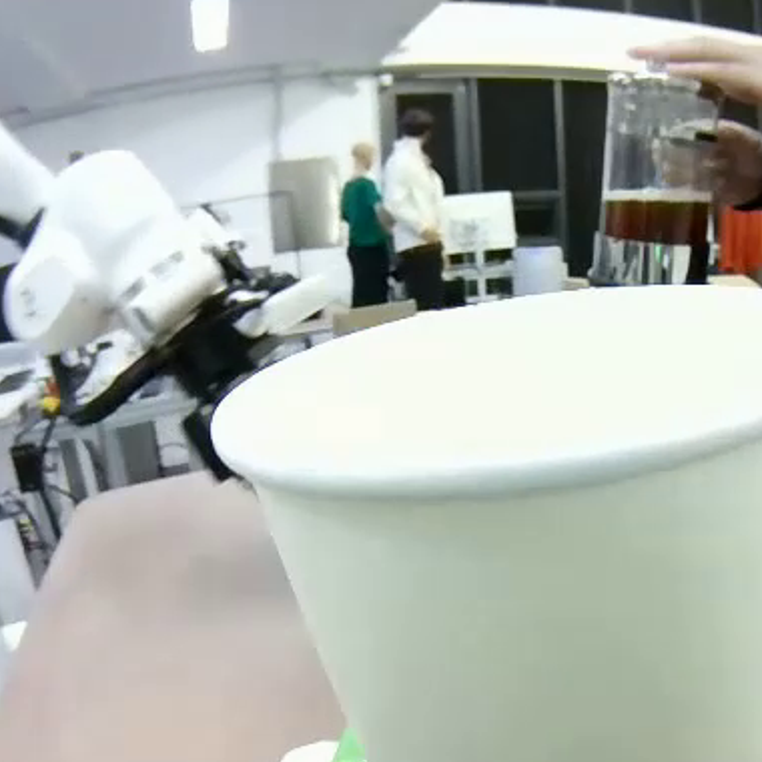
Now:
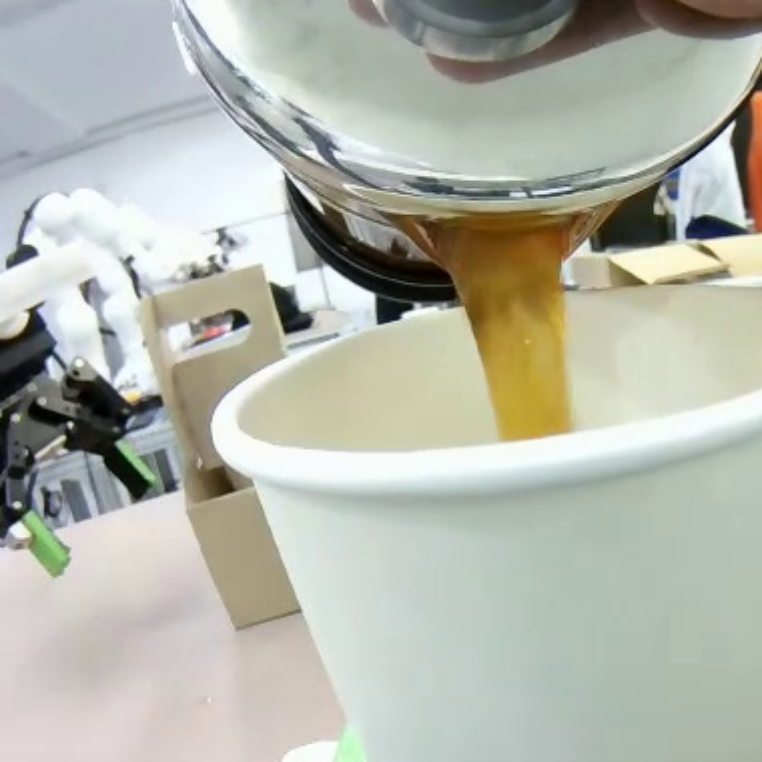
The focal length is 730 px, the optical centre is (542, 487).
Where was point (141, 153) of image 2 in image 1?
[138, 122]
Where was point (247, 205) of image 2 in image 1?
[234, 184]
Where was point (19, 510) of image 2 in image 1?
hidden
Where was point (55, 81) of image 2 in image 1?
[72, 44]
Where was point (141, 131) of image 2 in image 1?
[140, 100]
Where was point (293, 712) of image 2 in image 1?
hidden
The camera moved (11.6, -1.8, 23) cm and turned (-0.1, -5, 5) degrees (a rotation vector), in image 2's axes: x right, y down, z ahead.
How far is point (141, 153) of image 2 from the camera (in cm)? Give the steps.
Same point in image 1: (138, 122)
Lens distortion: too large to triangulate
Depth by eye ≈ 492.7 cm
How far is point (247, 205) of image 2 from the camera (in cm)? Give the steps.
Same point in image 1: (234, 184)
Lens distortion: too large to triangulate
Depth by eye ≈ 531.1 cm
